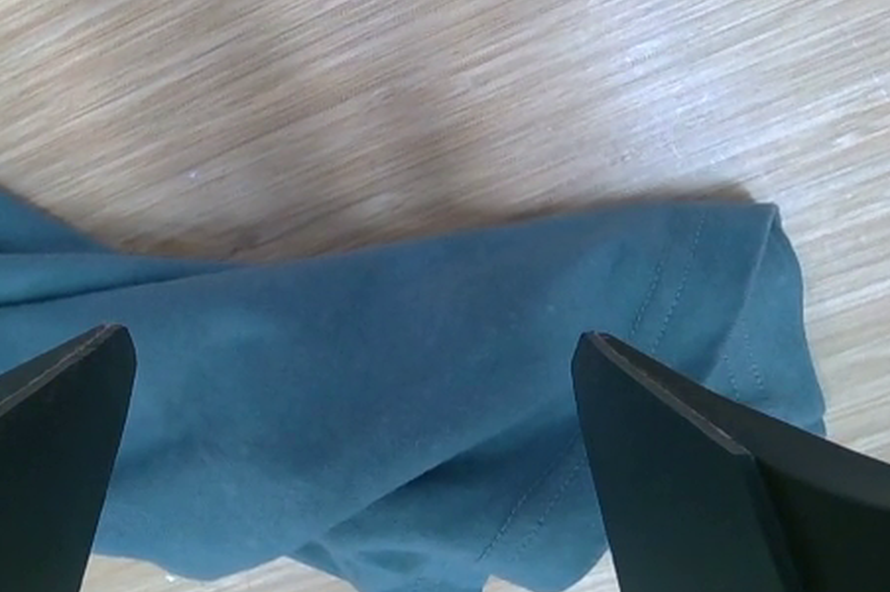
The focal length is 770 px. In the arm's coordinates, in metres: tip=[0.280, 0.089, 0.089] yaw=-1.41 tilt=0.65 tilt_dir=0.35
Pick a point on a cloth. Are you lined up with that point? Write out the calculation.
Cloth: at (361, 415)
Where the gripper would land, going straight down: (374, 290)
Gap right in the picture: about -0.001 m
Gap up in the picture: about -0.026 m
Picture right, in the arm's axes = (cos(yaw), sin(yaw)) = (cos(-1.41), sin(-1.41)) = (0.160, -0.987)
Picture up, in the arm's axes = (-sin(yaw), cos(yaw)) = (0.987, 0.160)
Move = gap right * picture right + gap up * picture up = -0.001 * (0.160, -0.987) + (-0.026) * (0.987, 0.160) = (-0.026, -0.003) m
New position = tip + move = (0.280, 0.089) + (-0.026, -0.003) = (0.254, 0.086) m
Distance to move = sqrt((-0.026)^2 + (-0.003)^2) = 0.026 m
Lined up (within 0.02 m)? 0.026 >= 0.02, so no
